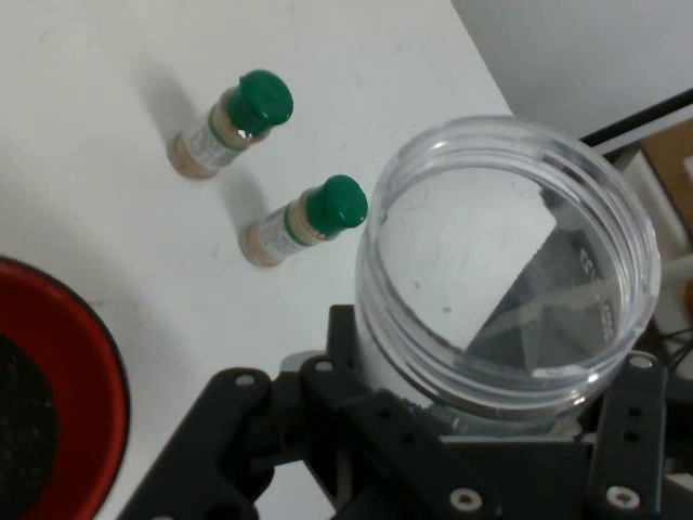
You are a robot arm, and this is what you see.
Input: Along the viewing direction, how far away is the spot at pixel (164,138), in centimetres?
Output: Looks like 46.2 cm.
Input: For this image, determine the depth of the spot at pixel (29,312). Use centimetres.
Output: 33.4 cm or so.
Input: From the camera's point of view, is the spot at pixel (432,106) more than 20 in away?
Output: Yes
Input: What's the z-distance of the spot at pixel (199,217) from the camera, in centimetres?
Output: Roughly 46.2 cm.
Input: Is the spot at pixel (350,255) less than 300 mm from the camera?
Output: No
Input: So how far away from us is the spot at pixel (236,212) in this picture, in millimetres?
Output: Looks like 484 mm.
